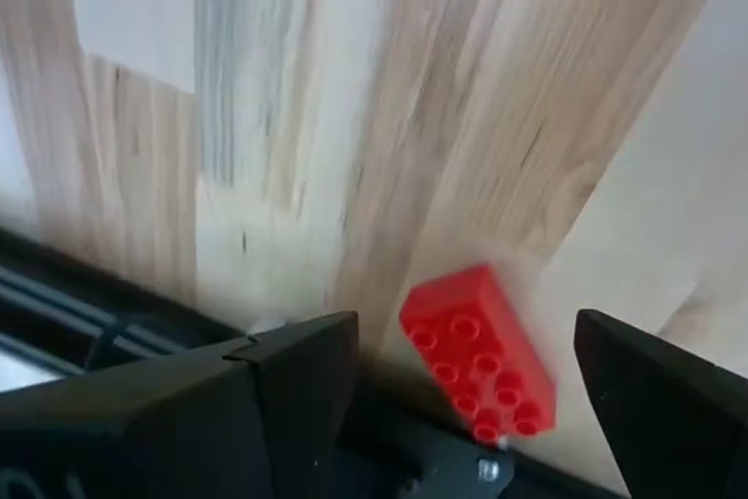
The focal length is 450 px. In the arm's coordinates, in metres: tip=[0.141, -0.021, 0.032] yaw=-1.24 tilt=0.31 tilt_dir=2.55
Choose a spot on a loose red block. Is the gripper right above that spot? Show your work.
Loose red block: pixel (478, 355)
Going straight down, the gripper lands at: (492, 240)
Error right in the picture ≈ 0.001 m
Error up in the picture ≈ -0.031 m
Picture right, in the arm's axes = (cos(yaw), sin(yaw)) = (cos(-1.24), sin(-1.24)) = (0.325, -0.946)
Picture up, in the arm's axes = (-sin(yaw), cos(yaw)) = (0.946, 0.325)
Move = error right · picture right + error up · picture up = 0.001 · (0.325, -0.946) + (-0.031) · (0.946, 0.325) = (-0.029, -0.011) m
Target = tip + move = (0.141, -0.021) + (-0.029, -0.011) = (0.112, -0.032) m
Distance to move = √((-0.029)² + (-0.011)²) = 0.031 m
Lined up (within 0.02 m)? 0.031 ≥ 0.02, so no
